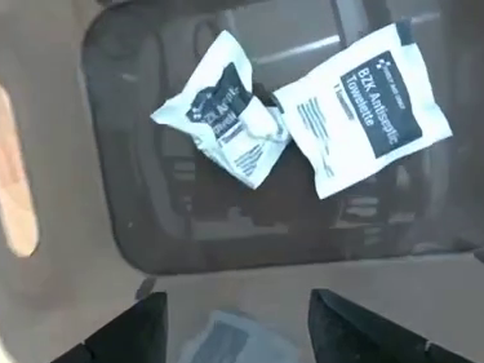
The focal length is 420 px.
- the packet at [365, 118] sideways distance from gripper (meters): right by 0.054
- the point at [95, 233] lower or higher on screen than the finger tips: higher
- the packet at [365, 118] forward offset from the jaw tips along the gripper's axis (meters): 0.070
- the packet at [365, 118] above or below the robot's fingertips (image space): above
